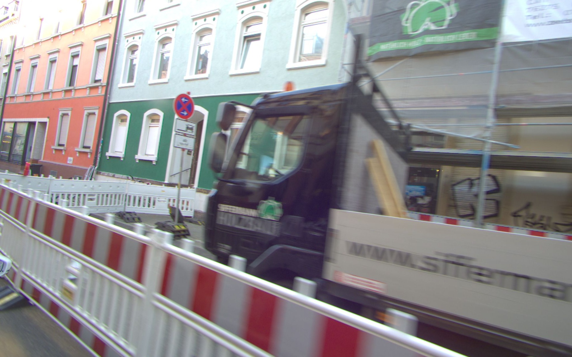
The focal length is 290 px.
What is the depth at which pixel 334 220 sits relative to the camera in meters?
2.22

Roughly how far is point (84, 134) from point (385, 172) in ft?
56.7

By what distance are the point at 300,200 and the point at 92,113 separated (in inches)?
647

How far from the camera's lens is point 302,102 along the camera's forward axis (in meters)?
2.85

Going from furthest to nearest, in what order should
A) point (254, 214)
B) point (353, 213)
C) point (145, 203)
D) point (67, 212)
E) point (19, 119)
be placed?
point (19, 119) > point (145, 203) > point (67, 212) > point (254, 214) > point (353, 213)

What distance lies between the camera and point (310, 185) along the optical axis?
256cm

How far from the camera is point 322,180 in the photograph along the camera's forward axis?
2.49m

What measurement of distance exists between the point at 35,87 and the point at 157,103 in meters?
13.2

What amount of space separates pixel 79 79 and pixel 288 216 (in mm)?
18470

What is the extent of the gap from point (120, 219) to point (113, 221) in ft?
0.84

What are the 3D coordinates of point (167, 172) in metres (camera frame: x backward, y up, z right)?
(-11.50, 0.51, -4.68)

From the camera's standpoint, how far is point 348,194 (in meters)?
2.35

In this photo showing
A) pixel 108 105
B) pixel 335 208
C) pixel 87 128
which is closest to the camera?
pixel 335 208

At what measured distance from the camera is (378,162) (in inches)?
105

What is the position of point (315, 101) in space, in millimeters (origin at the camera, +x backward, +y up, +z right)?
(-2649, 743, 258)

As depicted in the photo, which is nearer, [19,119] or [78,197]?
[78,197]

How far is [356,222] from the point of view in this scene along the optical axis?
2.16m

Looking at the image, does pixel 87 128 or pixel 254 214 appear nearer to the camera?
pixel 254 214

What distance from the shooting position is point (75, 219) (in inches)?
328

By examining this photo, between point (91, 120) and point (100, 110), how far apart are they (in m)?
1.12

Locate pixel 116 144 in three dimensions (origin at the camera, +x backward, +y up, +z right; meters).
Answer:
(-13.85, 1.92, -8.07)

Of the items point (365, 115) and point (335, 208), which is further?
point (365, 115)

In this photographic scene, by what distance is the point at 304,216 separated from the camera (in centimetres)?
257
